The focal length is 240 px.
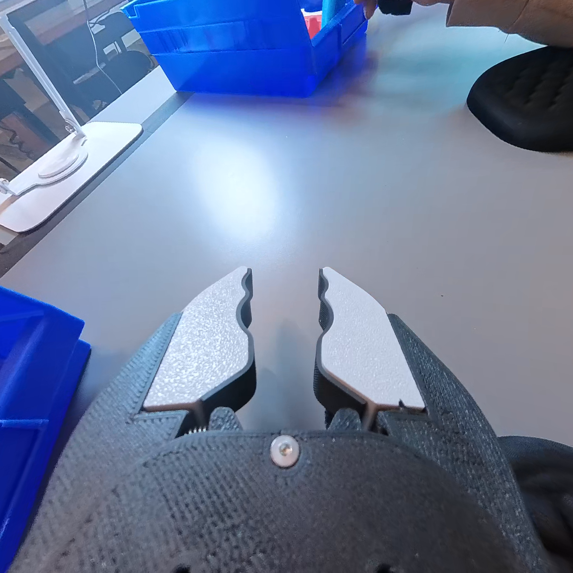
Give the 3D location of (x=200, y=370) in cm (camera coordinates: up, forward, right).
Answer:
(-2.5, 7.1, -2.6)

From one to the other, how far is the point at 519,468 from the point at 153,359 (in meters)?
0.14

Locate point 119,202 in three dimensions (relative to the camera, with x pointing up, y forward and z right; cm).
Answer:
(10.0, 28.5, -19.8)

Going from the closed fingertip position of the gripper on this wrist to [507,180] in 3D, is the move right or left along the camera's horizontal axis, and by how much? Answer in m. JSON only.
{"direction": "right", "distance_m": 0.169}

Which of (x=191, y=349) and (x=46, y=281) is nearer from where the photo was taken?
(x=191, y=349)

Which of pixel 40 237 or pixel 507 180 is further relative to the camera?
pixel 40 237

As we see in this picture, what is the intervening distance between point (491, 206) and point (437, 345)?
0.12 metres

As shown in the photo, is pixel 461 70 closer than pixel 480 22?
No

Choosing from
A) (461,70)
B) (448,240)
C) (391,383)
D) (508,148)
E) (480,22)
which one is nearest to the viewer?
(391,383)

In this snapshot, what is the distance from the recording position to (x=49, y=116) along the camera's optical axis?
5.094ft

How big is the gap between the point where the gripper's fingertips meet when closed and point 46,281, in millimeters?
260

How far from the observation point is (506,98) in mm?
202

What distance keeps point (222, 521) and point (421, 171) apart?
9.89 inches

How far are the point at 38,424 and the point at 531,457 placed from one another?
0.24 m

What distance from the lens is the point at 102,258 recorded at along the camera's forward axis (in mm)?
241

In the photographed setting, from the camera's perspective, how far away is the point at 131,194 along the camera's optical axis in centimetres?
28.8

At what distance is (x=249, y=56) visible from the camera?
0.977 ft

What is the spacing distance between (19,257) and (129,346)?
21.7cm

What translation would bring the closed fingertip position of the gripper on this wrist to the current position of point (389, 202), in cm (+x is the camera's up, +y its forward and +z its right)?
(6.0, 5.3, 8.5)

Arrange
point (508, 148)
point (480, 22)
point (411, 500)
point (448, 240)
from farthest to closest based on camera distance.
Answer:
point (480, 22) > point (508, 148) > point (448, 240) > point (411, 500)

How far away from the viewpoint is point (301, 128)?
0.28 meters

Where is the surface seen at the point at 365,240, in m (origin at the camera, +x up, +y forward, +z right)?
(0.035, 0.185, 0.060)

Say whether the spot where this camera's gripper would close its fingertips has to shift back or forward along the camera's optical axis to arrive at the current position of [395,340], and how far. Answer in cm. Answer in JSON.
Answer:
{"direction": "back", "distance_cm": 6.3}

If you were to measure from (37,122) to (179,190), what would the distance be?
1727 millimetres

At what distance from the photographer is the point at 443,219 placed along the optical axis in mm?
179

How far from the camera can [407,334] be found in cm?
8.4

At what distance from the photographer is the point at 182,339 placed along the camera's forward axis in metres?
0.08
